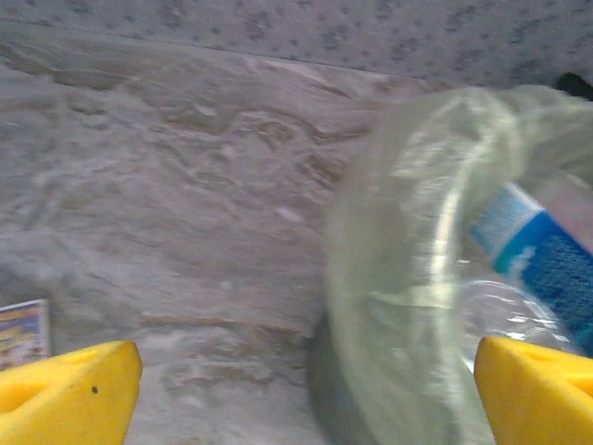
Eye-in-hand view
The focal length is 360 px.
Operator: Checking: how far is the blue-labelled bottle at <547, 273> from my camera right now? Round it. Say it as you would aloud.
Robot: eighteen centimetres
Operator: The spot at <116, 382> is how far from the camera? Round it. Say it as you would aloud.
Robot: eight centimetres
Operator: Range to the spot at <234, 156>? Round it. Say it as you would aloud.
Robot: forty-six centimetres
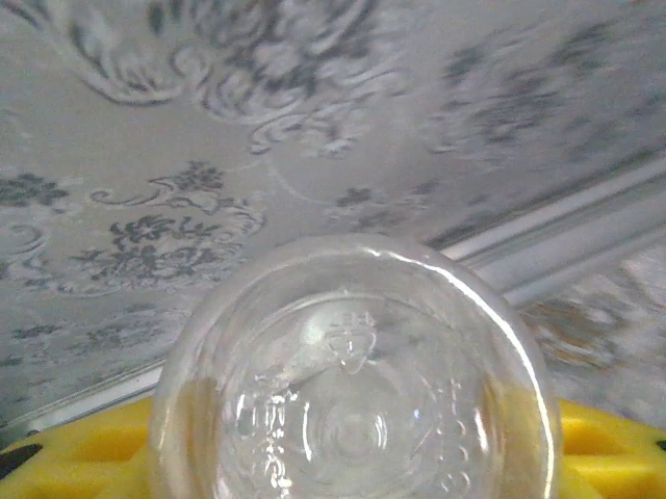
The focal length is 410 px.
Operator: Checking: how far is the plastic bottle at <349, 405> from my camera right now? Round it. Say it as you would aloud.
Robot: seven centimetres
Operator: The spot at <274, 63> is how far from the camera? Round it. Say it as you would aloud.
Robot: seven centimetres
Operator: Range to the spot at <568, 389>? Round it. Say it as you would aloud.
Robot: eighteen centimetres
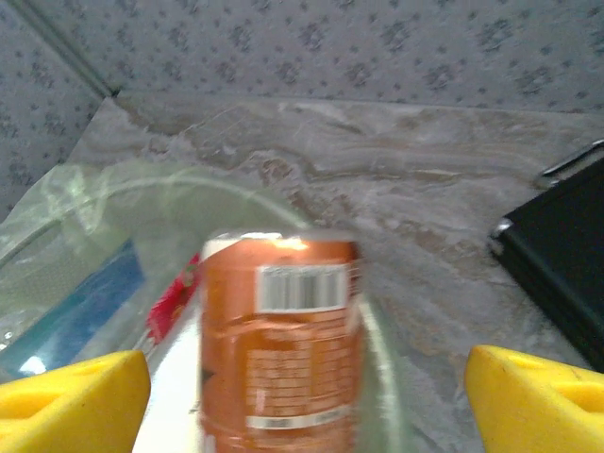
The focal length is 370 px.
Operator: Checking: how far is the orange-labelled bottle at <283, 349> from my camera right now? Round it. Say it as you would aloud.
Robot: twelve centimetres
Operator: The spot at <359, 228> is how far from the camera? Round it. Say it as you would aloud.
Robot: forty-eight centimetres
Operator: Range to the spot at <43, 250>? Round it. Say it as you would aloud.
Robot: twenty-two centimetres
